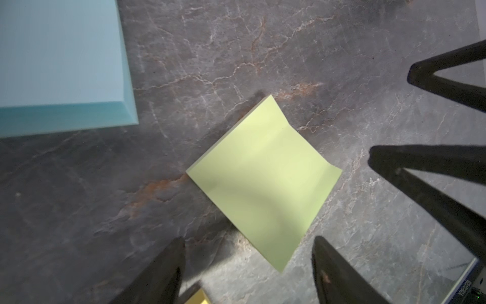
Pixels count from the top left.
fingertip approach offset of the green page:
39mm
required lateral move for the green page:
right
